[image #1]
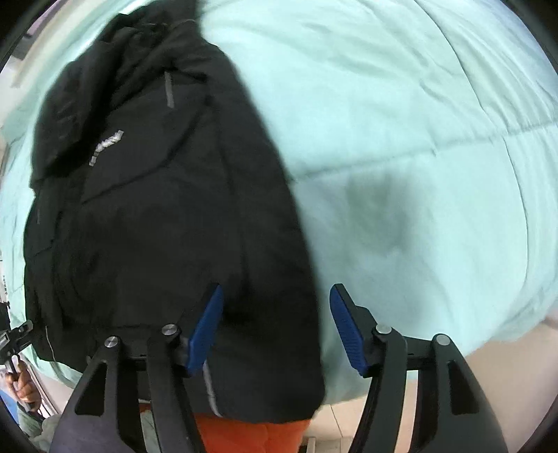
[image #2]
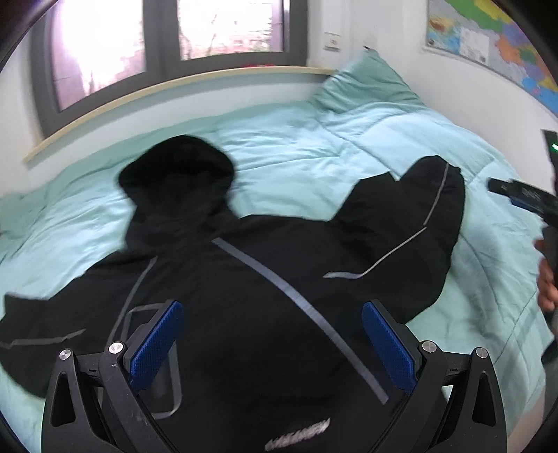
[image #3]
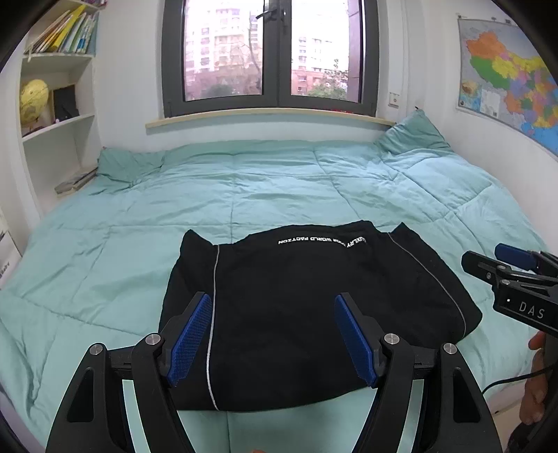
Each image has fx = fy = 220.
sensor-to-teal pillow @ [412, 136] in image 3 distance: 90 centimetres.
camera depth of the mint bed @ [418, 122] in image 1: 14 centimetres.
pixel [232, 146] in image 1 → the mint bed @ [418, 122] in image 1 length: 16 centimetres.
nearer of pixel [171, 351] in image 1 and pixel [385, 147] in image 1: Pixel [171, 351] in image 1.
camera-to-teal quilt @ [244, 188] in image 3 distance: 73 centimetres.
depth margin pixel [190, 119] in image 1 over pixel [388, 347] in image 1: 11 centimetres.
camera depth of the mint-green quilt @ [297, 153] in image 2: 59 centimetres.
